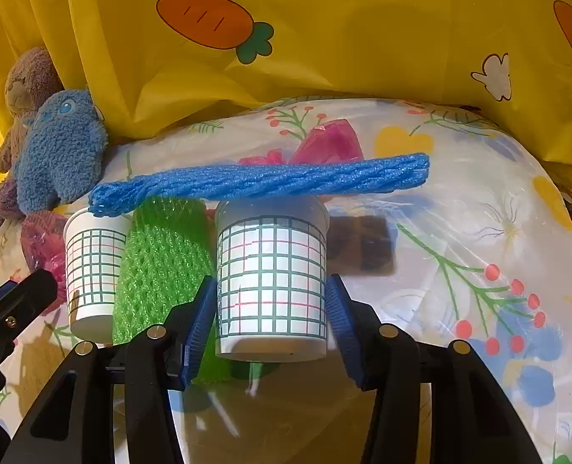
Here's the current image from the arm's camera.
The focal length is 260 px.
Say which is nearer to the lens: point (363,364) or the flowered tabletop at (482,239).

point (363,364)

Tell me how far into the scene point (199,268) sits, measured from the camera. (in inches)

5.0 inches

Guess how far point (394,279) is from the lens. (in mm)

152 millimetres

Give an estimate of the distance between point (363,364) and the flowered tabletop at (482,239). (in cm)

14.7 centimetres

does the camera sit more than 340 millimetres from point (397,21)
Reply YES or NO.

NO

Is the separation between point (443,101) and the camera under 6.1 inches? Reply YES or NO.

NO

